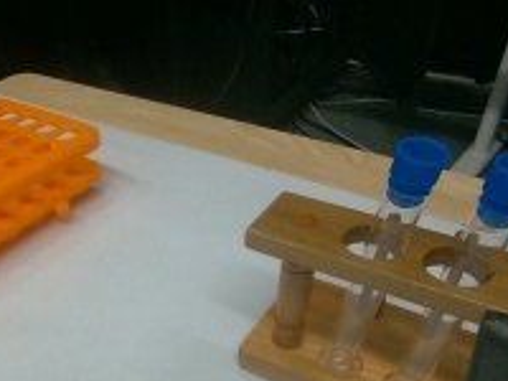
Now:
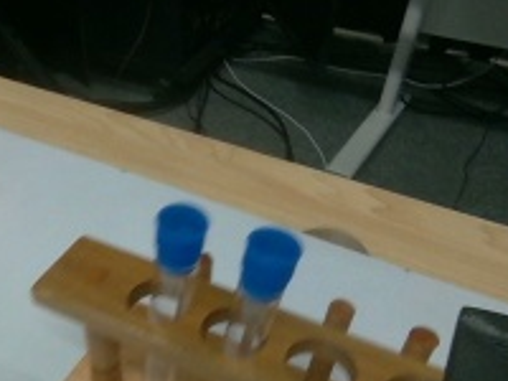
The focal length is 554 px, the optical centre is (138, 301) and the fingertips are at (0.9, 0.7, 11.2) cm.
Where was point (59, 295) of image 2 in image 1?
[274, 237]
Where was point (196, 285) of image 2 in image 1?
[411, 229]
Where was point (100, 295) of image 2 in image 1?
[314, 237]
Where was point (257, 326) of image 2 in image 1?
[486, 260]
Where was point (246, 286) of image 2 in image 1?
[483, 212]
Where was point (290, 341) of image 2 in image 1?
out of view
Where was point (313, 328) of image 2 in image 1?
out of view
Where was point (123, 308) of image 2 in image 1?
[339, 247]
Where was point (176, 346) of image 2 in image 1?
[399, 277]
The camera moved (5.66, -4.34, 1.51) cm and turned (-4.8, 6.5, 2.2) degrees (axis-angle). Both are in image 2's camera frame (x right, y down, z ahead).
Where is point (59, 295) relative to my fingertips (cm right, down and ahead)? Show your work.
Match in image 1: (274, 237)
Lens distortion: small
Without the rotation = (274, 237) rotated by (4.8, -6.5, -2.2) degrees = (207, 187)
Parallax in x = 207 - 59 = 148 px
Pixels from centre = 207 - 138 = 69 px
Depth = (focal length * move right - pixels from centre * move ahead) / parallax = (554 * 5.66 - 69 * 1.51) / 148 = (3135.64 - 104.19) / 148 = 3031.45 / 148 = 20.5 cm
Right of the camera = (x - centre x) * depth / focal length = (59 - 138) * 20.5 / 554 = -2.9 cm
Down from the camera = (y - centre y) * depth / focal length = (295 - 301) * 20.5 / 554 = -0.2 cm
From the fingertips = (right, down, depth) - fingertips = (-2.9, -0.2, 20.5) - (0.9, 0.7, 11.2) = (-3.8, -0.9, 9.3) cm
Between the fingers? no
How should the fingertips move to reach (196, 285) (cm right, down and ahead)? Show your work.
Match in image 1: (411, 229)
Lens distortion: small
Without the rotation = (411, 229) rotated by (4.8, -6.5, -2.2) degrees = (336, 177)
Parallax in x = 336 - 196 = 140 px
Pixels from centre = 336 - 138 = 198 px
Depth = (focal length * move right - pixels from centre * move ahead) / parallax = (554 * 5.66 - 198 * 1.51) / 140 = (3135.64 - 298.98) / 140 = 2836.66 / 140 = 20.3 cm
Right of the camera = (x - centre x) * depth / focal length = (196 - 138) * 20.3 / 554 = 2.1 cm
Down from the camera = (y - centre y) * depth / focal length = (285 - 301) * 20.3 / 554 = -0.6 cm
From the fingertips = (right, down, depth) - fingertips = (2.1, -0.6, 20.3) - (0.9, 0.7, 11.2) = (1.2, -1.3, 9.1) cm
Between the fingers? no
